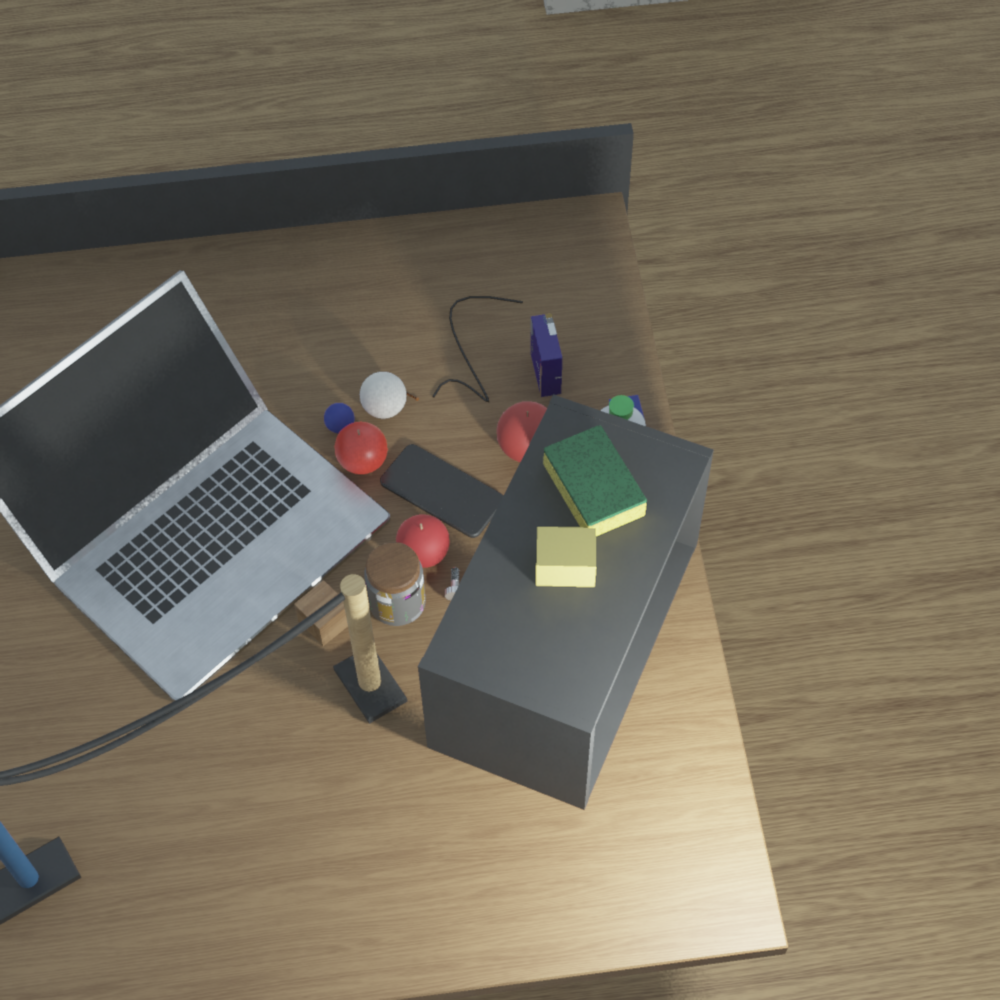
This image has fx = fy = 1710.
Input: Need to know the nearer one: pixel (385, 183) or the cube at pixel (330, 621).
Output: The cube at pixel (330, 621).
Input: Need to know the nearer one: the phone at pixel (442, 490) or pixel (0, 783).
Output: Pixel (0, 783).
Input: Need to know the nearer one: pixel (512, 669) or pixel (79, 605).
Output: Pixel (512, 669).
Input: what is distance of the sponge at pixel (594, 480) to the camera
(Unit: metres) Round it.
Output: Approx. 1.9 meters.
Input: What distance is pixel (414, 832) from the camera at? (Unit: metres) Round it.
Output: Approx. 2.0 meters.
Input: Looking at this photo, what's the depth of pixel (614, 413)? (Unit: metres) Round it.
Output: Approx. 2.1 meters.
Input: How far does pixel (231, 581) lie from the point of view of this shot? (Unit: metres) Round it.
Output: Approx. 2.1 meters.
